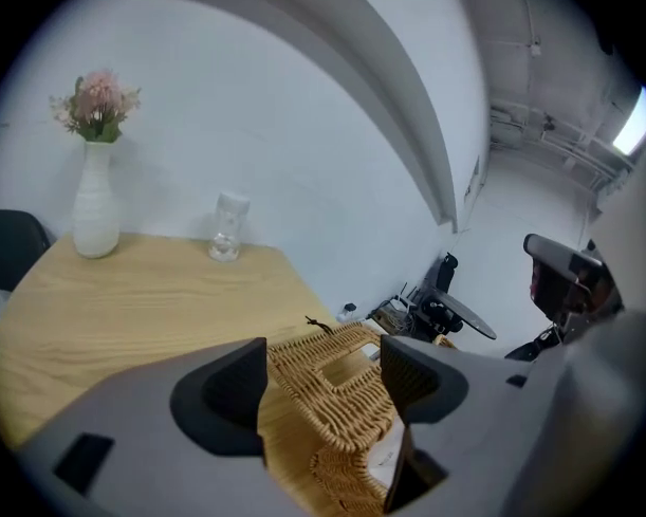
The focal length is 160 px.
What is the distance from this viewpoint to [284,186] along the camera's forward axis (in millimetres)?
429

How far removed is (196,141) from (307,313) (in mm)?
445

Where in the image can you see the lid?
(345, 414)

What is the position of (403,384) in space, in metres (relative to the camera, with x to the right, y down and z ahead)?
(0.039, 0.060, 0.060)

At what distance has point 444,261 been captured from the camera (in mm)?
1775

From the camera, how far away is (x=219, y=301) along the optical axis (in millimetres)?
228

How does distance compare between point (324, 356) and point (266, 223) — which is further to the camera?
point (266, 223)

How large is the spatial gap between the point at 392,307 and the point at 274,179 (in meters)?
1.52

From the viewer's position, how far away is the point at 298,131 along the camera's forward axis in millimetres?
366

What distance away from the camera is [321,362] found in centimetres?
14.8

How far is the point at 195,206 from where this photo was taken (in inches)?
12.20

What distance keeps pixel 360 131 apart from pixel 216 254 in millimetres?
594

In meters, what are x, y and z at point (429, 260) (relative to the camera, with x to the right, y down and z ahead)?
(1.426, 0.024, 1.902)

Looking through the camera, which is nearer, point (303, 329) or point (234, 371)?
point (234, 371)

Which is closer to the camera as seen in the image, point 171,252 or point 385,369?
point 385,369

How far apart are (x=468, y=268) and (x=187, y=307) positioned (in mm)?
2788

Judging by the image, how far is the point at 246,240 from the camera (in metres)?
0.44

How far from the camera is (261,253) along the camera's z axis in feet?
1.43
